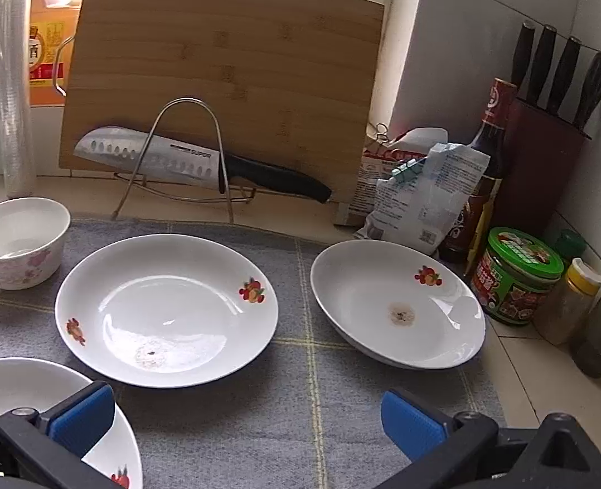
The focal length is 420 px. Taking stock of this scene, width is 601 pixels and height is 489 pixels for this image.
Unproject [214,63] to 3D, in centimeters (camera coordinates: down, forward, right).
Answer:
(-20.3, 43.1, -9.0)

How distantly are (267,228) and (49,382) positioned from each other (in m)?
0.32

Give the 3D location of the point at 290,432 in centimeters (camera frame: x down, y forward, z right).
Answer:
(13.3, 27.6, -0.5)

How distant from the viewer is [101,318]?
1.049 ft

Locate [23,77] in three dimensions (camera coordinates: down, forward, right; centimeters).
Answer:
(-21.8, 40.1, -32.7)

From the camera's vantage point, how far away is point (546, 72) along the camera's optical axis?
1.531 feet

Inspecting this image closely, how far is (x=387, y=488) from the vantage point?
0.06 m

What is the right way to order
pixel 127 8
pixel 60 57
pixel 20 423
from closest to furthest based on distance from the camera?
1. pixel 20 423
2. pixel 127 8
3. pixel 60 57

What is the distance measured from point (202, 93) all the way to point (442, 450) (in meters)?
0.44

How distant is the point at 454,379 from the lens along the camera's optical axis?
357mm

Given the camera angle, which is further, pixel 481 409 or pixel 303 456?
pixel 481 409

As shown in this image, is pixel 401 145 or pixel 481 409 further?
pixel 401 145

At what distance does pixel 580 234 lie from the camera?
0.47 m

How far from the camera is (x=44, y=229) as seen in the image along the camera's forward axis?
0.37 metres

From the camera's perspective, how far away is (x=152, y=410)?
0.27m

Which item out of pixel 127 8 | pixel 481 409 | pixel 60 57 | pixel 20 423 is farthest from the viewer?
pixel 60 57

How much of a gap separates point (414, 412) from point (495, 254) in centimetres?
38.6

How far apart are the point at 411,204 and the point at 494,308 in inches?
6.19

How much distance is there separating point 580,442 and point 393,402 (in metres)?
0.07

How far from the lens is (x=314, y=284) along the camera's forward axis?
0.38 m

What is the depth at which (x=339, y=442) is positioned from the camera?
0.28 meters

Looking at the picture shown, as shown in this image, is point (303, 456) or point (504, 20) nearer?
point (303, 456)

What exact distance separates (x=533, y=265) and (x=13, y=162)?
63.7cm
